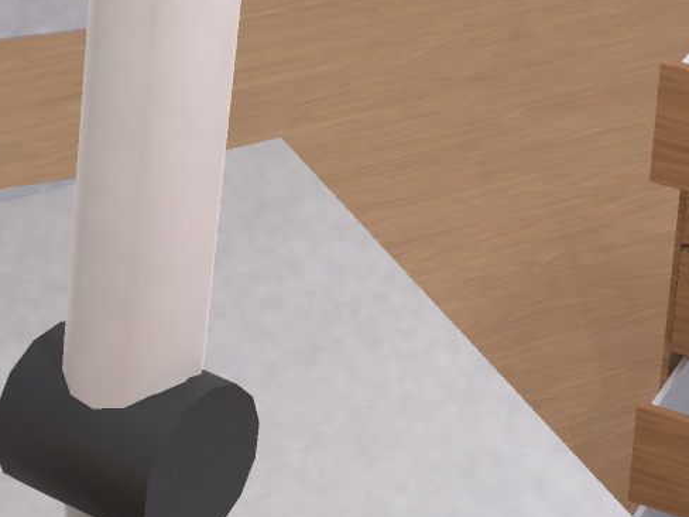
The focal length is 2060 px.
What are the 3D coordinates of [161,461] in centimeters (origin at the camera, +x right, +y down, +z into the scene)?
(-10.0, 11.1, 113.5)

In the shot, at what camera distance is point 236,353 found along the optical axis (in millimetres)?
1521

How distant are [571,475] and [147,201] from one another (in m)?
0.434

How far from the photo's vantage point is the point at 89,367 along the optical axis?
3.768 feet

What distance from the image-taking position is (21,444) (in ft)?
3.869

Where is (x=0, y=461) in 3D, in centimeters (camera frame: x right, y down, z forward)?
(-19.9, 11.7, 120.1)

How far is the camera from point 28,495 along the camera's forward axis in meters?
1.385

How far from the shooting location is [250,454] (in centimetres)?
121.3

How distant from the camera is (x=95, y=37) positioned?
108.5 cm

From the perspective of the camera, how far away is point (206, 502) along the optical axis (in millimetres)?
1189

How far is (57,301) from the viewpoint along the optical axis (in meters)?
1.578

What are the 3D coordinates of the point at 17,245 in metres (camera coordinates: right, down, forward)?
(-0.259, -0.011, 1.645)

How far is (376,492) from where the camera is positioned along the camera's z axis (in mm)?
1387
